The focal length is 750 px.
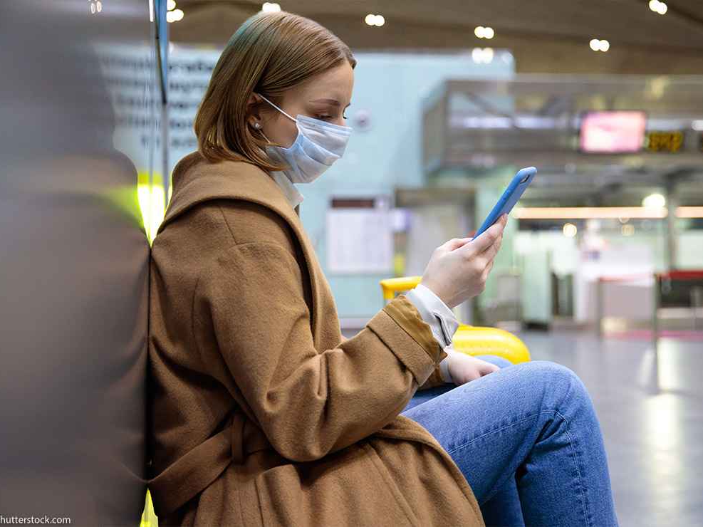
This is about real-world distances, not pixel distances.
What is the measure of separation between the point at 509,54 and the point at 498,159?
1.37 m

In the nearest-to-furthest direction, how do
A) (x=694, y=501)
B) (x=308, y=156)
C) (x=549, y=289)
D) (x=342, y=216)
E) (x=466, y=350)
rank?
1. (x=308, y=156)
2. (x=466, y=350)
3. (x=694, y=501)
4. (x=342, y=216)
5. (x=549, y=289)

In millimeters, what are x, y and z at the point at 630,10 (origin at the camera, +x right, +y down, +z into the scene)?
(1833, -1662, 4901)

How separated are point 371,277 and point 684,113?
5080mm

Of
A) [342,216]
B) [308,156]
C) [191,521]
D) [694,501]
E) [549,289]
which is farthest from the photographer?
[549,289]

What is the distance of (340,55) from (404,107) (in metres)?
8.82

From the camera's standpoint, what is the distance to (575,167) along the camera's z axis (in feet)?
33.3

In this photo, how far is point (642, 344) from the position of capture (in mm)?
9053

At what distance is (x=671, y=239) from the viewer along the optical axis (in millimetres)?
13646

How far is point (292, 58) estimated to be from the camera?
1.12 meters

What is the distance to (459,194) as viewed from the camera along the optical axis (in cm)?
1033

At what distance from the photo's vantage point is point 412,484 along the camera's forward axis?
979 millimetres

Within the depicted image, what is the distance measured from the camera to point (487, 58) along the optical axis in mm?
10018

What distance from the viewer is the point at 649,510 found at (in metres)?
2.39

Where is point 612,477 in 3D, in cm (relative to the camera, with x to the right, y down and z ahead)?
(97, 80, 279)

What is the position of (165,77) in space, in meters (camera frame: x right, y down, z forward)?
(-0.64, -0.64, 2.59)

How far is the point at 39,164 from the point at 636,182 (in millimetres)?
13488

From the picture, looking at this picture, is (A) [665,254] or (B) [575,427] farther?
(A) [665,254]

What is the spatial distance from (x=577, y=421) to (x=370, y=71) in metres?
8.78

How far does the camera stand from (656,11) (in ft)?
16.4

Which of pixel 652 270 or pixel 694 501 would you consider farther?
pixel 652 270

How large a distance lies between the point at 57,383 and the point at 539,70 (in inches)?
534

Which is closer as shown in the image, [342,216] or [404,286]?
[404,286]
